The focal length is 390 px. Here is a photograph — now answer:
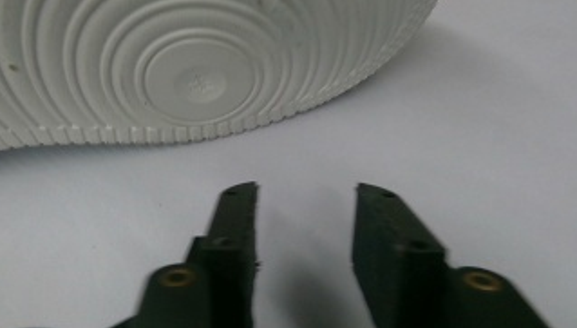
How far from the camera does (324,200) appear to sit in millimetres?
142

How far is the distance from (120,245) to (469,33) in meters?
0.173

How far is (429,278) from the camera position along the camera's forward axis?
7.2 cm

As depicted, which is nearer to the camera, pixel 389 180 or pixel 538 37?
pixel 389 180

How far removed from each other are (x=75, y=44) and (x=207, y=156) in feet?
0.199

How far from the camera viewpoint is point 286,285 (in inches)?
4.96

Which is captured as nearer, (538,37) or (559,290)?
(559,290)

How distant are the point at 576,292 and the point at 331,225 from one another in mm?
77

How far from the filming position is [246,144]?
0.157m

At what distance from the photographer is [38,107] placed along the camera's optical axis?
12.3 cm

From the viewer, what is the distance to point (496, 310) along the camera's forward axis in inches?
2.45

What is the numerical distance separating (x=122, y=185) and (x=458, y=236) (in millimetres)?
122

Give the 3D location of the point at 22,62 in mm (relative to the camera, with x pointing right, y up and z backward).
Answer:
(-77, 29, -111)

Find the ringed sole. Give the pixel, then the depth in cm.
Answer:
(192, 57), 12.4 cm

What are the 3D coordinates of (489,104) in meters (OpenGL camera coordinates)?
(0.081, 0.024, -0.164)

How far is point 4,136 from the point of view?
0.129 metres

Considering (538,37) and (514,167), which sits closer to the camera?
(514,167)

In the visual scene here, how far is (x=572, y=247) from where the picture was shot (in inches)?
5.17
